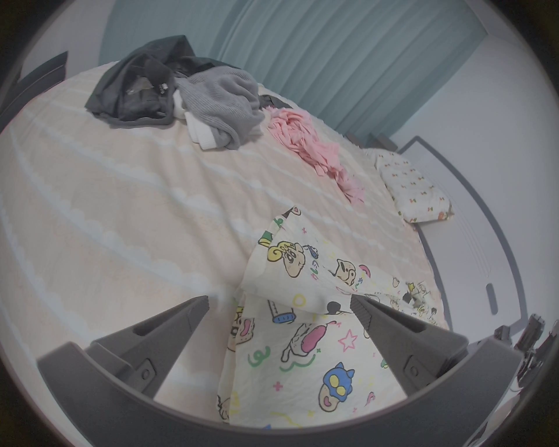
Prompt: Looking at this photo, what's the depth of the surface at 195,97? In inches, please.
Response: 6.6

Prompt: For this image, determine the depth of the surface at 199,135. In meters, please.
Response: 0.188

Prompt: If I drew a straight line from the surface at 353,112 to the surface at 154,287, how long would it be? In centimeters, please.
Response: 166.7

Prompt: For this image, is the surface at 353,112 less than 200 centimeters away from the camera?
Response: Yep

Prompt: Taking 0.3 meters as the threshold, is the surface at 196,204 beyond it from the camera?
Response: Nope

